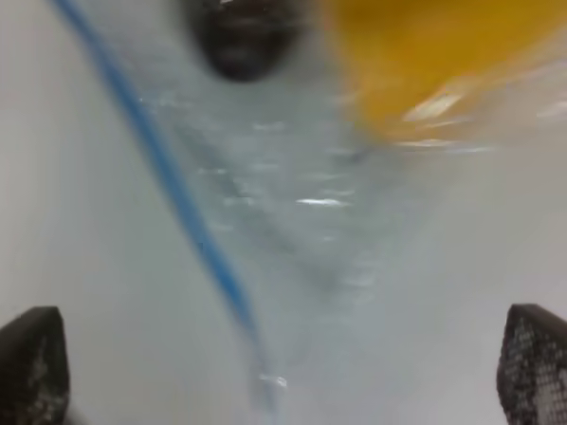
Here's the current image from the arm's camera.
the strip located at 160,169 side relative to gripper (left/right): Left.
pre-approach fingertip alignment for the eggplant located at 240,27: 1.5 centimetres to the left, then 4.3 centimetres up.
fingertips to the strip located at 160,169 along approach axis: 24.3 centimetres.
